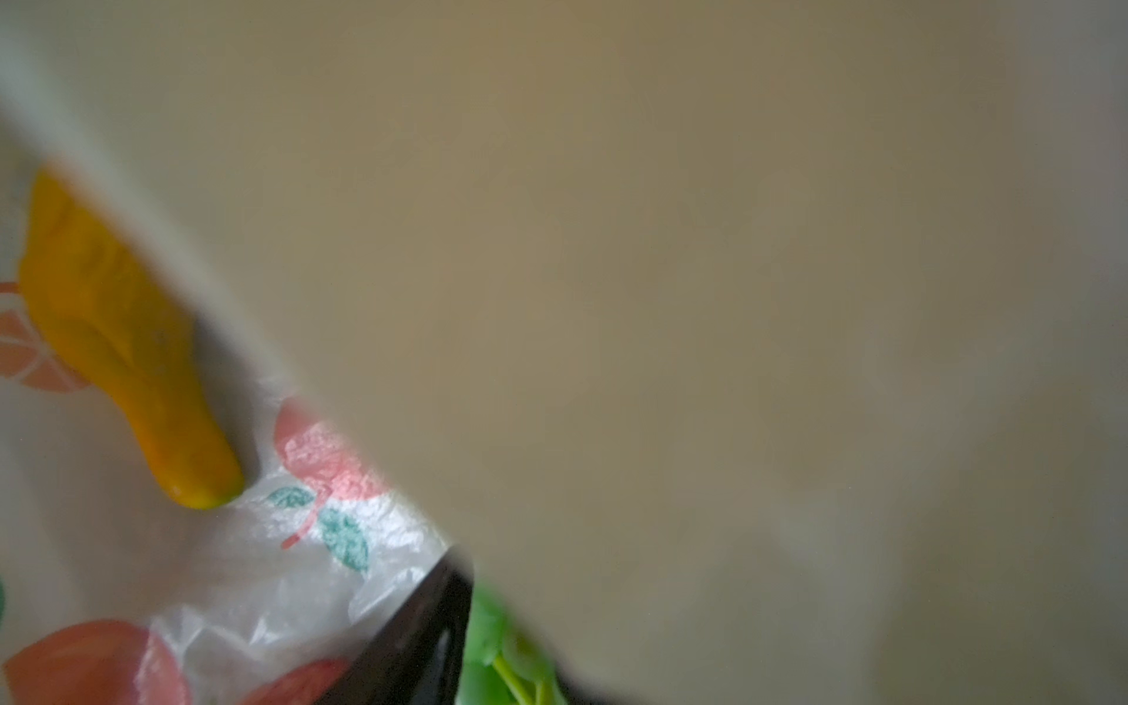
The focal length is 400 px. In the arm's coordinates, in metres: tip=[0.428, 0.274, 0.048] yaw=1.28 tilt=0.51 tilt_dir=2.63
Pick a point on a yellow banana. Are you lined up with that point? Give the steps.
Yellow banana: pixel (121, 348)
Spot straight below the gripper: (572, 514)
Error right in the image ≈ -0.110 m
Error up in the image ≈ 0.049 m
Image right, in the arm's axes = (cos(yaw), sin(yaw)) = (cos(1.28), sin(1.28)) = (0.287, 0.958)
Image up, in the arm's axes = (-sin(yaw), cos(yaw)) = (-0.958, 0.287)
Move = error right × image right + error up × image up = -0.110 × (0.287, 0.958) + 0.049 × (-0.958, 0.287) = (-0.079, -0.091) m
Target = tip + move = (0.428, 0.274) + (-0.079, -0.091) = (0.349, 0.183) m
Distance to move = √((-0.079)² + (-0.091)²) = 0.121 m
Lined up (within 0.02 m)? 0.121 ≥ 0.02, so no
